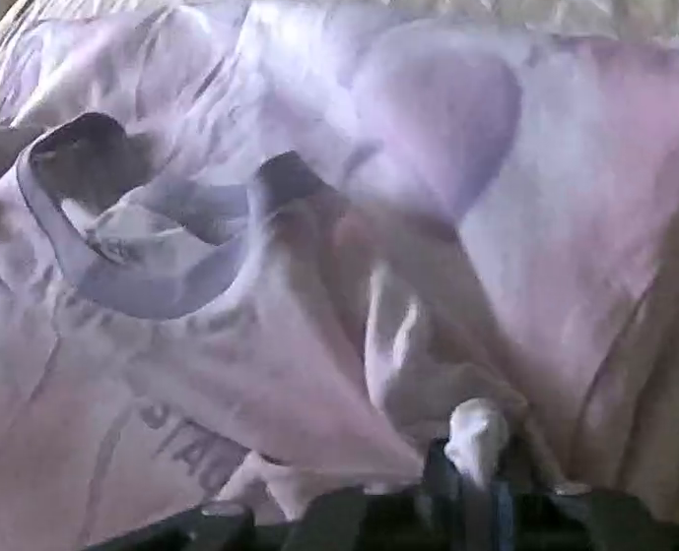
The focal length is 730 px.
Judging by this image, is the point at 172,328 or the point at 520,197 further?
the point at 172,328

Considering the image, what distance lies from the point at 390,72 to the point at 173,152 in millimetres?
98

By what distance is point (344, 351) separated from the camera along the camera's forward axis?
16.8cm

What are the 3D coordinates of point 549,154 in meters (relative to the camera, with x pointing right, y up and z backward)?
(0.048, 0.028, -0.164)

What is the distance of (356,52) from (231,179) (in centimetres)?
5.6

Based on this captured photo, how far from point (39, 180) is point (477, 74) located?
0.164 m

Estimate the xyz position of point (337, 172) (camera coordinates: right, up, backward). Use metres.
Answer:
(-0.001, 0.029, -0.207)

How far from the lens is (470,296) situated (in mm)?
159

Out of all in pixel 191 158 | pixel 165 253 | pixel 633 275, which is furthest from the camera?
pixel 191 158

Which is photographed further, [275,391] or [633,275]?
[275,391]

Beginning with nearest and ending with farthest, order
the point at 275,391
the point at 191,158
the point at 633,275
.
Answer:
the point at 633,275 → the point at 275,391 → the point at 191,158

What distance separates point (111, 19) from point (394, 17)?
19.1 centimetres

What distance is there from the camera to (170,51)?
1.019 ft

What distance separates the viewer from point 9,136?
1.104 feet

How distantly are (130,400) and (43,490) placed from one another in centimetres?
4.4

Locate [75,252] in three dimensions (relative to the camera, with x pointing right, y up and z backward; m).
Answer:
(-0.088, 0.008, -0.234)

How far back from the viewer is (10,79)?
1.313 feet

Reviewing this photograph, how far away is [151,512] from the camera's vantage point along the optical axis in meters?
0.184

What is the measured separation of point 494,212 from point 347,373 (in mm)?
49

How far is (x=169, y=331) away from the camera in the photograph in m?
0.199

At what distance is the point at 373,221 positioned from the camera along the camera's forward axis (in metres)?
0.183

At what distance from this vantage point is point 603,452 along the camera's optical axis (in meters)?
0.133

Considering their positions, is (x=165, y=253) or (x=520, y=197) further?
(x=165, y=253)
